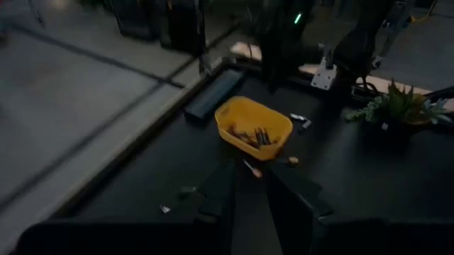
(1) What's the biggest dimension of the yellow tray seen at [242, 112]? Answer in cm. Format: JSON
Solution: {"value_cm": 16}
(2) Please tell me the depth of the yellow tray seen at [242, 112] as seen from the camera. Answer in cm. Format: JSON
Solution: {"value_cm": 56}
